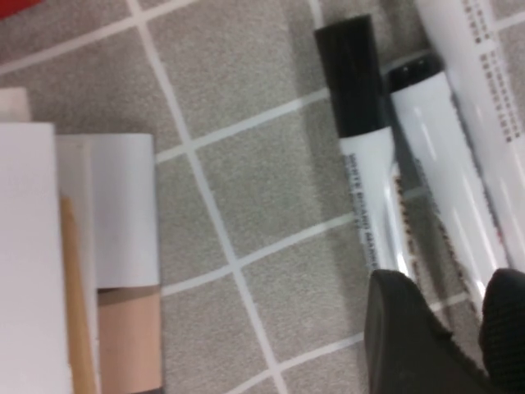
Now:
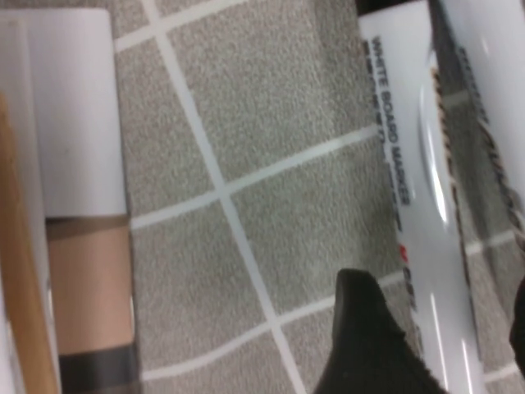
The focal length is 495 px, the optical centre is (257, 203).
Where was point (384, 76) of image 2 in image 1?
[358, 181]
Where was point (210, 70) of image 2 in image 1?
[227, 175]
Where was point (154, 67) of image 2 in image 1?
[185, 175]
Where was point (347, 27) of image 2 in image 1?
[331, 141]
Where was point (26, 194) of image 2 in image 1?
[85, 272]
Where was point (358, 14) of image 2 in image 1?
[339, 137]
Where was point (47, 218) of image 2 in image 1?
[98, 288]
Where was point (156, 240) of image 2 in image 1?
[182, 304]
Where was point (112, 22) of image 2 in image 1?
[154, 142]
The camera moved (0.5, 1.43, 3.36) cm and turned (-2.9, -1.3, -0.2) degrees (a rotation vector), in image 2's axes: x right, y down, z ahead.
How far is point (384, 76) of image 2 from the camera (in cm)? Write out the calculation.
In image 1: (358, 181)
Lens distortion: small
With the camera's turn undone = (358, 181) rotated by (2.9, 1.3, 0.2) degrees = (370, 156)
Disparity in y = 156 - 76 = 80 px
Pixels from centre = 156 - 203 = -47 px
Depth = (focal length × move down - pixels from centre × move ahead) / disparity = (495 × 1.43 - (-47) × 3.36) / 80 = (707.85 - (-157.92)) / 80 = 865.77 / 80 = 10.8 cm
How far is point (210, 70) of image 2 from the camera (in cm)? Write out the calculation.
In image 1: (227, 175)
Lens distortion: small
With the camera's turn undone = (227, 175) rotated by (2.9, 1.3, 0.2) degrees = (238, 150)
Disparity in y = 150 - 70 = 80 px
Pixels from centre = 150 - 203 = -53 px
Depth = (focal length × move down - pixels from centre × move ahead) / disparity = (495 × 1.43 - (-53) × 3.36) / 80 = (707.85 - (-178.08)) / 80 = 885.93 / 80 = 11.1 cm
